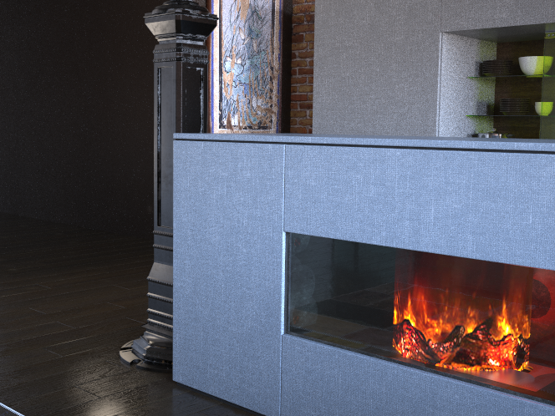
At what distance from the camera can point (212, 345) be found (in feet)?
7.67

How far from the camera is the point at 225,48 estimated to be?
534cm

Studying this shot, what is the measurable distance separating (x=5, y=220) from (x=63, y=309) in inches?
135

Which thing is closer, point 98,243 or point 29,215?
point 98,243

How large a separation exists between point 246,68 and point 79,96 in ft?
4.94

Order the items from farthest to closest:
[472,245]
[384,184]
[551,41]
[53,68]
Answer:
[53,68]
[551,41]
[384,184]
[472,245]

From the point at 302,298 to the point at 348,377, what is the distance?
0.26m

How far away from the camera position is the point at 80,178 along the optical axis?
614cm

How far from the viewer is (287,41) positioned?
5913 millimetres

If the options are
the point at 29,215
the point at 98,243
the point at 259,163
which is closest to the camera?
the point at 259,163

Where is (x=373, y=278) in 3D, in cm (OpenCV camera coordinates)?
(25, 18, 193)

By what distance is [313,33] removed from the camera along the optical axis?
5800 millimetres

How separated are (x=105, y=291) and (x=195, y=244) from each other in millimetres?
1627

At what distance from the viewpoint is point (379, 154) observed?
6.11ft

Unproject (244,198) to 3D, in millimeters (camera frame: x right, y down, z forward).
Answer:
(-98, -29, 2195)

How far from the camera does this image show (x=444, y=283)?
179cm

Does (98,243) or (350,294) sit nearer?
(350,294)

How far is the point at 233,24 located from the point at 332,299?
3749 mm

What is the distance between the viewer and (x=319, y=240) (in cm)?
204

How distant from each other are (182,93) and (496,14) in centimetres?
218

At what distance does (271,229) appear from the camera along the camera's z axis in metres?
2.13

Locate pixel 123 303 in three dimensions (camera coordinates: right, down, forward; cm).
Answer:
(-75, 46, 358)

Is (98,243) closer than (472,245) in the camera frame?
No
